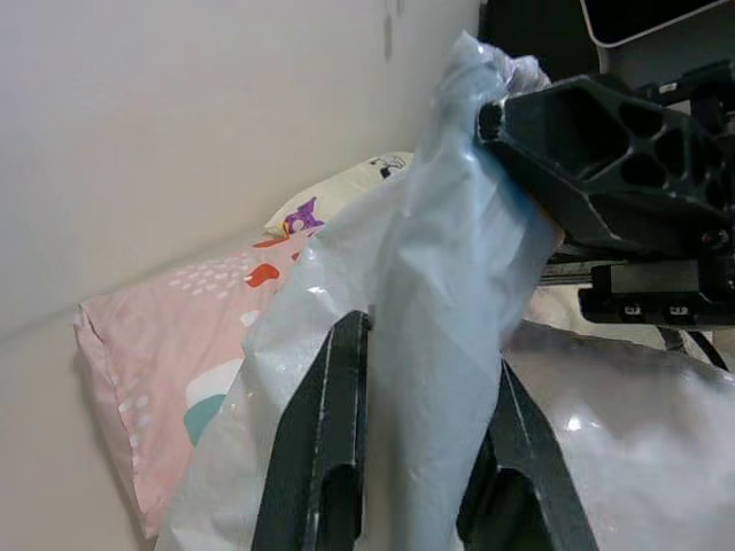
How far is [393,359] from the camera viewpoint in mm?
71

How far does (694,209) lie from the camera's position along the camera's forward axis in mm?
86

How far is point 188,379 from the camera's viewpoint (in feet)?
1.578

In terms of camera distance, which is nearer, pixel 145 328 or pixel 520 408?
pixel 520 408

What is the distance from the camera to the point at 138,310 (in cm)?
56.8

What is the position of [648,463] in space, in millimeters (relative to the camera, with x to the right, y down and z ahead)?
(60, 42, 100)

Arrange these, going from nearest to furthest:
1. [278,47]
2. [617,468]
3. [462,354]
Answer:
1. [462,354]
2. [617,468]
3. [278,47]

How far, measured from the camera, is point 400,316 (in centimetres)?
7.1

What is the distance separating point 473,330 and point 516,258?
1.5 cm

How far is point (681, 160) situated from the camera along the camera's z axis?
8.1 cm

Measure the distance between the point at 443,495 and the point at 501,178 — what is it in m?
0.048

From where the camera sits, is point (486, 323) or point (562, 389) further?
point (562, 389)

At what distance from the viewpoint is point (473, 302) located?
0.066 m

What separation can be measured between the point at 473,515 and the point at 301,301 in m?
0.075

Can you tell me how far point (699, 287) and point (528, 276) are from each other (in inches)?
2.13

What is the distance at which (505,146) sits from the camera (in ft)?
0.223

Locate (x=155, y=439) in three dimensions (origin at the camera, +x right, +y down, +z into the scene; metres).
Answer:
(-0.206, 0.158, 0.437)

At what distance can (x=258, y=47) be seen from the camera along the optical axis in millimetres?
800

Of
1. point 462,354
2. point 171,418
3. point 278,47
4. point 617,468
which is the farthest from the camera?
point 278,47

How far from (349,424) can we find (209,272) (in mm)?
622

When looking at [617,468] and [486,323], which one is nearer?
[486,323]

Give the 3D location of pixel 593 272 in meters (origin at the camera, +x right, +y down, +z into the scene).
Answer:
(0.057, 0.000, 0.118)

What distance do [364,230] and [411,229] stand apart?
0.168ft
